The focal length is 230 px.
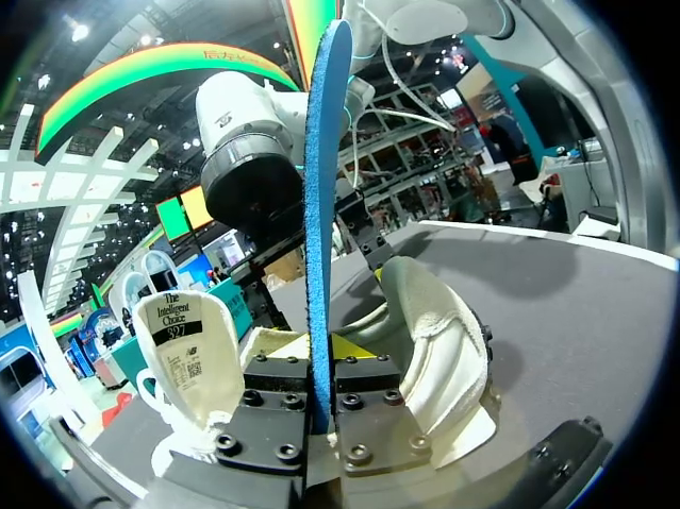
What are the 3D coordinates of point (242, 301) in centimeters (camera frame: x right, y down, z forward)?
(-26.9, 13.0, 57.3)

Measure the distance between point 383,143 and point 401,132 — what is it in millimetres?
255

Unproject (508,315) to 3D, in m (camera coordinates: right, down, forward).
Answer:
(0.171, 0.061, 0.175)

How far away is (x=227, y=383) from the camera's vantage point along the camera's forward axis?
114 millimetres

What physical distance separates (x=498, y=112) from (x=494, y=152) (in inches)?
34.45

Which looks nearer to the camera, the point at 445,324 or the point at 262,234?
the point at 445,324

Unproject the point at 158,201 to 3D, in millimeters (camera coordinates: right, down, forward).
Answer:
(-5604, -1651, 5154)

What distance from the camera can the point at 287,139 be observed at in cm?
21.0

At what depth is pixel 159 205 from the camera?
4904mm

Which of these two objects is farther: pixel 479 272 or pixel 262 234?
pixel 479 272

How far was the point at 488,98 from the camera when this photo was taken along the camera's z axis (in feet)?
9.453

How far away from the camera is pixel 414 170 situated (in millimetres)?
2096

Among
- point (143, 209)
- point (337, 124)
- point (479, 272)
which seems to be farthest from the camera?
point (143, 209)

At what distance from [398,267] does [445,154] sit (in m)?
2.513

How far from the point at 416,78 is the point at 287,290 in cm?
605.5

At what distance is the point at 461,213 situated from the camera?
2257 mm

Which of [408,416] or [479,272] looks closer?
[408,416]

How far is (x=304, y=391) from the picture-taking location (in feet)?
0.247

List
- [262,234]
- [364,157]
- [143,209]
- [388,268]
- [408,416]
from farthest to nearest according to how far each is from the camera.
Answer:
[143,209] → [364,157] → [262,234] → [388,268] → [408,416]

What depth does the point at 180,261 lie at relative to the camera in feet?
17.874

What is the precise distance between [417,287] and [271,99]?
29.1cm

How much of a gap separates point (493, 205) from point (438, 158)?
98.6 cm

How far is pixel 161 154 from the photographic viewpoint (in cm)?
408.8
